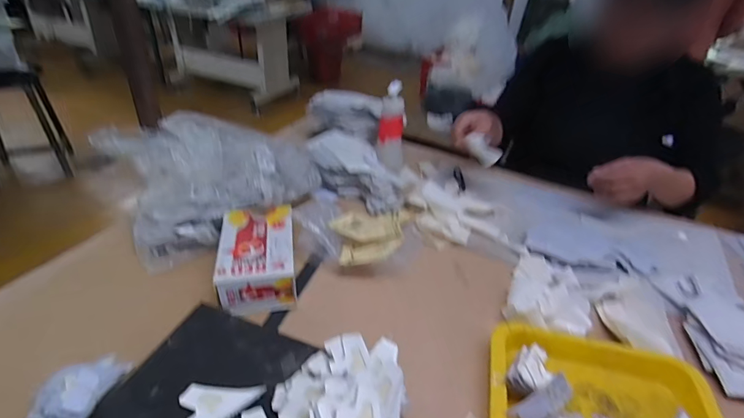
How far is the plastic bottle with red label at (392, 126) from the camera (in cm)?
88.5
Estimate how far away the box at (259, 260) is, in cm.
63.1
